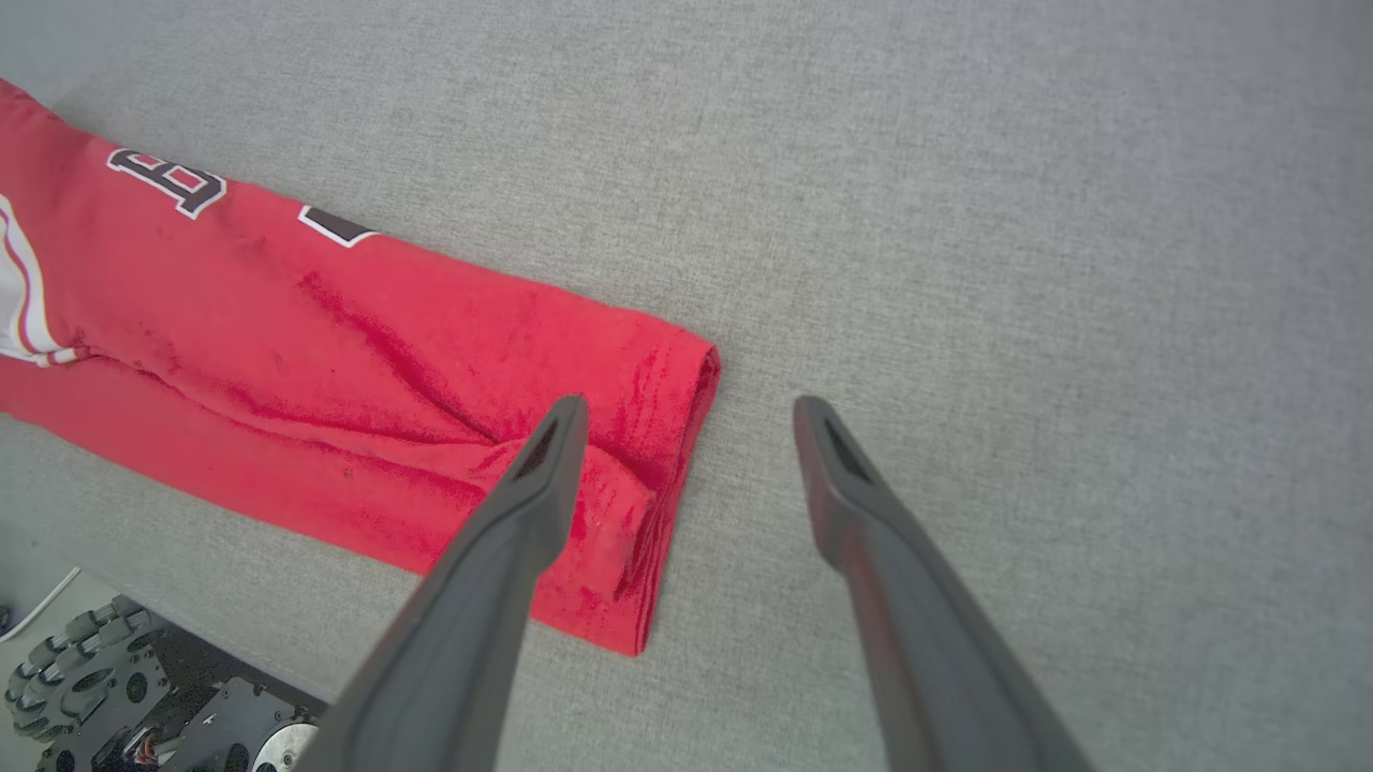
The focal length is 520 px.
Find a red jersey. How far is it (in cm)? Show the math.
Pixel: (322, 354)
Edge pixels: (264, 521), (370, 230)
Size in the image = sqrt((370 - 264)^2 + (521 - 230)^2) = 310 px
Actual size: about 12.4 cm
Distance from the camera = focal length * actual size / size in the image = 520 * 12.4 / 310 = 20.8 cm
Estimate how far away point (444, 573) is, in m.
0.066
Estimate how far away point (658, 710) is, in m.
0.174
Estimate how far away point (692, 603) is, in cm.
17.5
